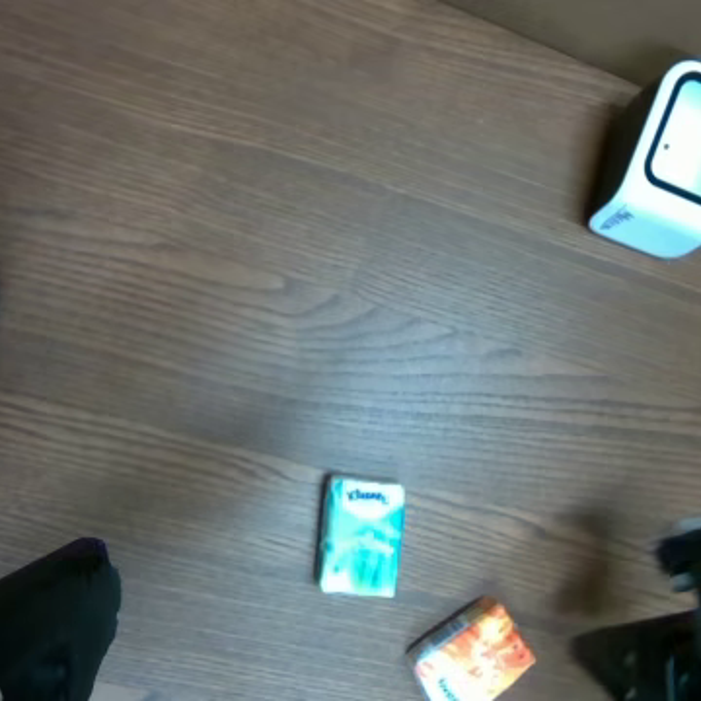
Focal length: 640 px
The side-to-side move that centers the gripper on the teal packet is 1.6 in to the left.
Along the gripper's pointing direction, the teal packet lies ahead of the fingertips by 10.0 in.
